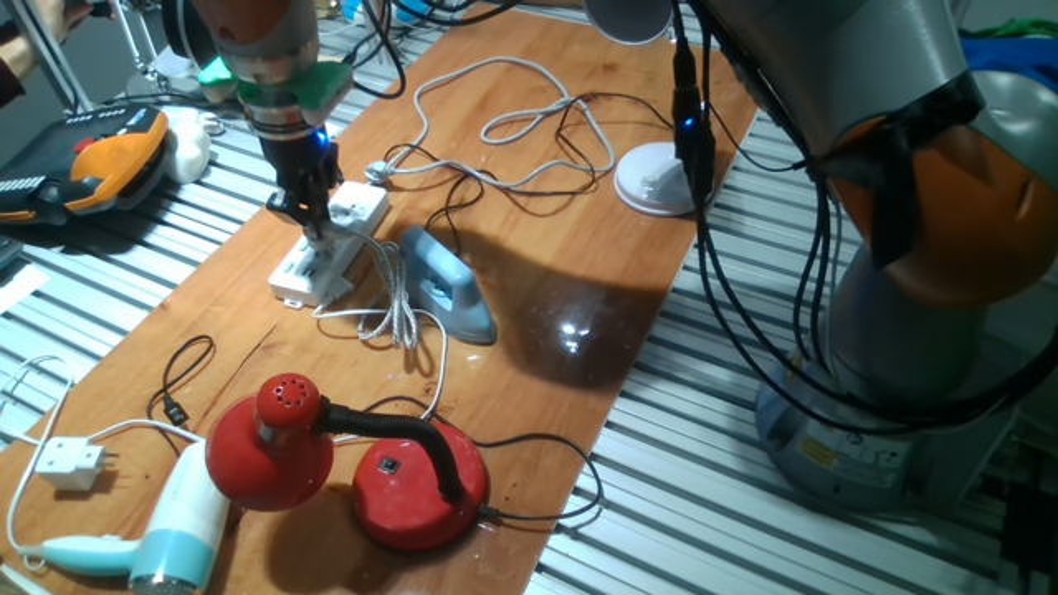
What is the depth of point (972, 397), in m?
0.667
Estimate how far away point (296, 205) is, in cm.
93.3
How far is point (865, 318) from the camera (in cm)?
67.2
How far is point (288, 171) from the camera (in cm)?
86.3
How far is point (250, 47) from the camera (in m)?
0.724
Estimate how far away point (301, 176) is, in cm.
88.9
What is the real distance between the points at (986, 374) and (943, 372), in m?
0.046
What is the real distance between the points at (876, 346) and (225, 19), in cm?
65.4
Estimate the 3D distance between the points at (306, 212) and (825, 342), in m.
0.605
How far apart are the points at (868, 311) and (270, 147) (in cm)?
63.7
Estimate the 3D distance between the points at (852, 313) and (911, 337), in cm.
5.2
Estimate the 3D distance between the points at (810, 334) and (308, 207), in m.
0.589
